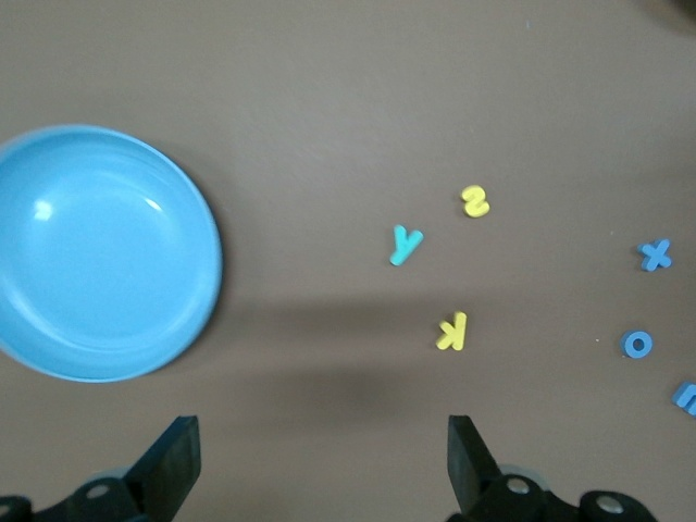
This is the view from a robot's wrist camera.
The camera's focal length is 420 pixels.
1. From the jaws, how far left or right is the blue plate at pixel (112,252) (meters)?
0.182 meters to the left
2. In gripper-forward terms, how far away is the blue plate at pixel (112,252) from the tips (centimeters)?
17.7 centimeters
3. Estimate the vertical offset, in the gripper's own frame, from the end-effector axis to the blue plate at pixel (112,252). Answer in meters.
0.057 meters up
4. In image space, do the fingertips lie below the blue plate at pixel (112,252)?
yes
